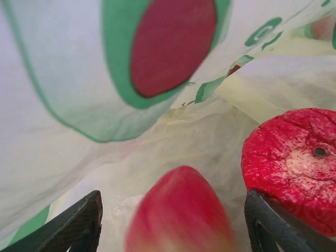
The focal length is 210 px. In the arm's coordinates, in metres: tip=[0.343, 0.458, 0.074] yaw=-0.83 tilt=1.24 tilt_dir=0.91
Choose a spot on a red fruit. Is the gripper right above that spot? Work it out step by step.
Red fruit: pixel (182, 215)
Spot straight below the gripper: (188, 213)
Error right in the picture ≈ -0.004 m
Error up in the picture ≈ -0.001 m
Picture right, in the arm's axes = (cos(yaw), sin(yaw)) = (cos(-0.83), sin(-0.83)) = (0.675, -0.738)
Picture up, in the arm's axes = (-sin(yaw), cos(yaw)) = (0.738, 0.675)
Move = error right × picture right + error up × picture up = -0.004 × (0.675, -0.738) + (-0.001) × (0.738, 0.675) = (-0.003, 0.002) m
Goal = tip + move = (0.343, 0.458) + (-0.003, 0.002) = (0.340, 0.460) m
Length of the move = √((-0.003)² + 0.002²) = 0.004 m
Lined up (within 0.02 m)? 0.004 < 0.02, so yes
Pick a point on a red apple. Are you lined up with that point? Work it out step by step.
Red apple: pixel (296, 157)
Spot straight below the gripper: (188, 213)
Error right in the picture ≈ 0.055 m
Error up in the picture ≈ 0.012 m
Picture right, in the arm's axes = (cos(yaw), sin(yaw)) = (cos(-0.83), sin(-0.83)) = (0.675, -0.738)
Picture up, in the arm's axes = (-sin(yaw), cos(yaw)) = (0.738, 0.675)
Move = error right × picture right + error up × picture up = 0.055 × (0.675, -0.738) + 0.012 × (0.738, 0.675) = (0.046, -0.032) m
Goal = tip + move = (0.343, 0.458) + (0.046, -0.032) = (0.389, 0.426) m
Length of the move = √(0.046² + (-0.032)²) = 0.056 m
Lined up (within 0.02 m)? 0.056 ≥ 0.02, so no
